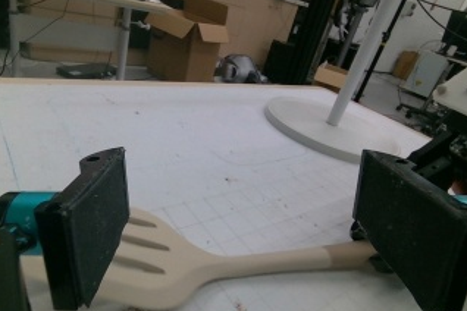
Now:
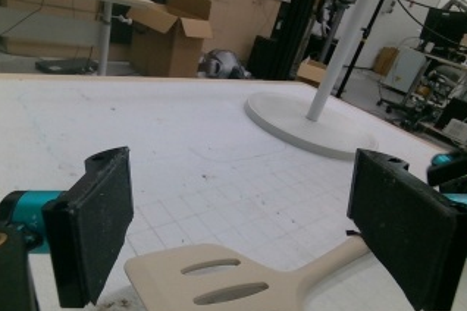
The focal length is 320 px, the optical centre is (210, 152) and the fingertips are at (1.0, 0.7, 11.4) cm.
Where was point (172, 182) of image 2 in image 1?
[196, 185]
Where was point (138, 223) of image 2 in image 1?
[165, 224]
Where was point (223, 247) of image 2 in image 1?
[248, 249]
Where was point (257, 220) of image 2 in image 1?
[280, 223]
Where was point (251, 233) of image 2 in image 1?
[275, 236]
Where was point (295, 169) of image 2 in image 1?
[317, 173]
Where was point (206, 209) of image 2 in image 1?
[230, 211]
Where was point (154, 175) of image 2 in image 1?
[179, 177]
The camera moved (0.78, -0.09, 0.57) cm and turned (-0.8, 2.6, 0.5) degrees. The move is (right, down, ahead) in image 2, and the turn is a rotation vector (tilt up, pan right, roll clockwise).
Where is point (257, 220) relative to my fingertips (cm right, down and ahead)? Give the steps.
In image 1: (280, 223)
Lens distortion: small
Without the rotation = (280, 223) rotated by (0.8, -2.6, -0.5) degrees = (265, 217)
Parallax in x = 265 - 257 = 8 px, too small to triangulate
Depth by eye ≈ 26.5 cm
Right of the camera = (x - centre x) · depth / focal length = (257 - 210) · 26.5 / 320 = 3.9 cm
Down from the camera = (y - centre y) · depth / focal length = (220 - 152) · 26.5 / 320 = 5.6 cm
From the fingertips = (right, down, depth) - fingertips = (3.9, 5.6, 26.5) - (1.0, 0.7, 11.4) = (2.9, 4.9, 15.1) cm
Between the fingers? no
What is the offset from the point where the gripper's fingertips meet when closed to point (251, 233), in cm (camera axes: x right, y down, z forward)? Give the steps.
In image 1: (275, 236)
Lens distortion: small, but the point shifts too little to triangulate reliably
Depth by eye ≈ 24.9 cm
Right of the camera = (x - centre x) · depth / focal length = (251 - 210) · 24.9 / 320 = 3.2 cm
Down from the camera = (y - centre y) · depth / focal length = (233 - 152) · 24.9 / 320 = 6.3 cm
From the fingertips = (right, down, depth) - fingertips = (3.2, 6.3, 24.9) - (1.0, 0.7, 11.4) = (2.2, 5.6, 13.5) cm
Between the fingers? no
